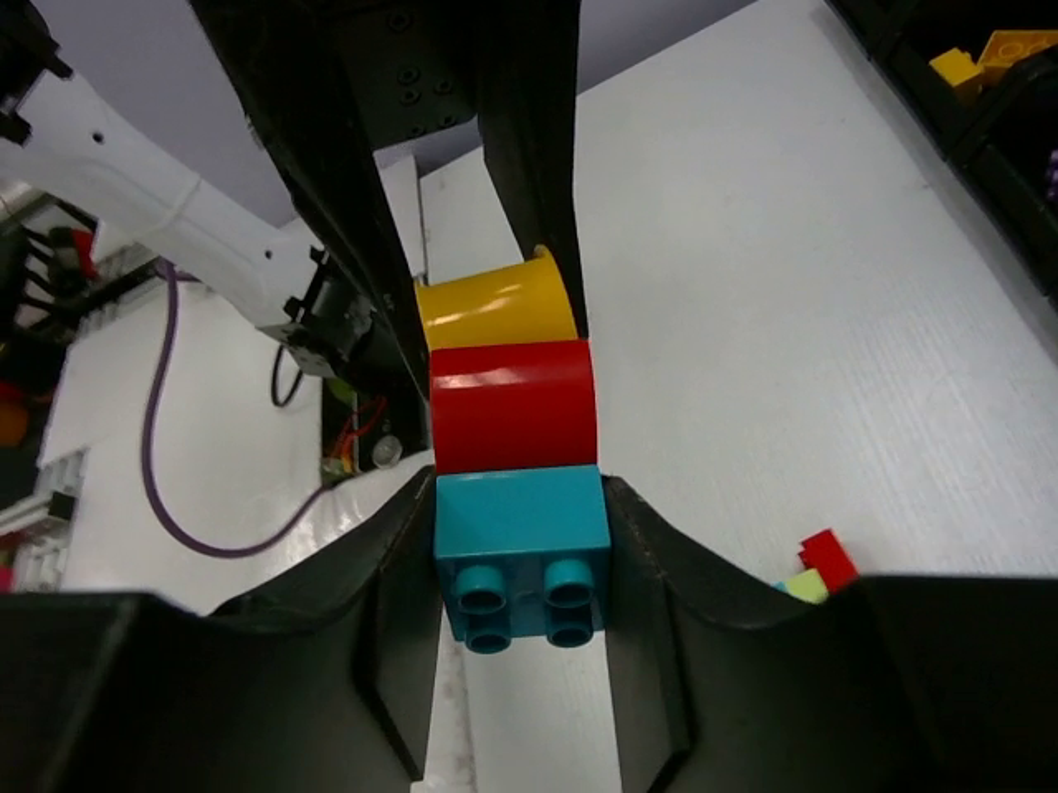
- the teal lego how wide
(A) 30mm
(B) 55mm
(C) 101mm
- (A) 30mm
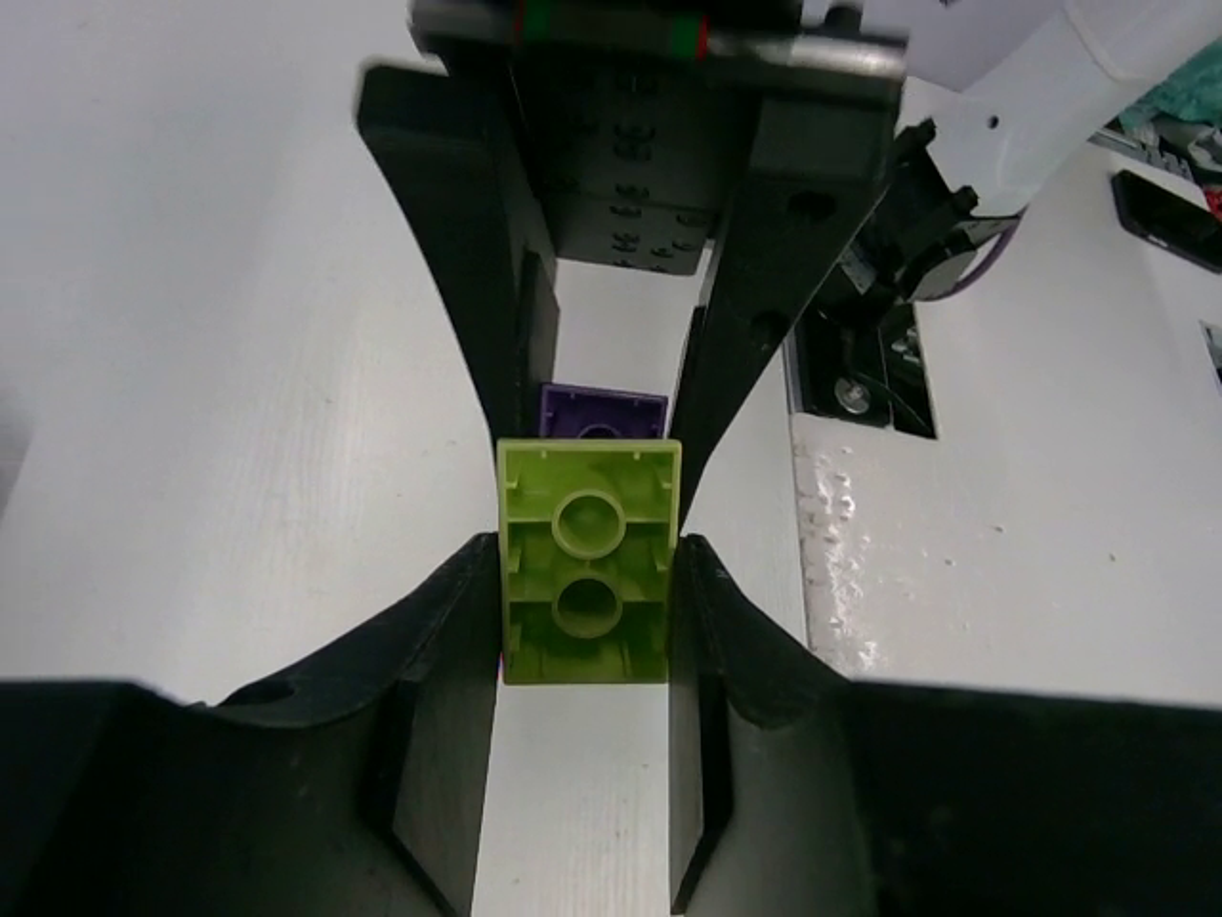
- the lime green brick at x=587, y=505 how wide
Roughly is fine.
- 29mm.
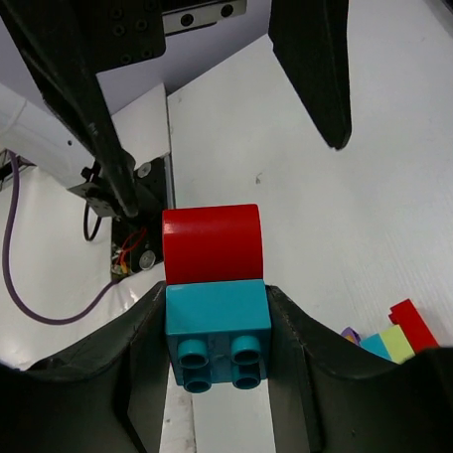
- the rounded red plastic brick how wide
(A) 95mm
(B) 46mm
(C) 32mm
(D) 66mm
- (C) 32mm
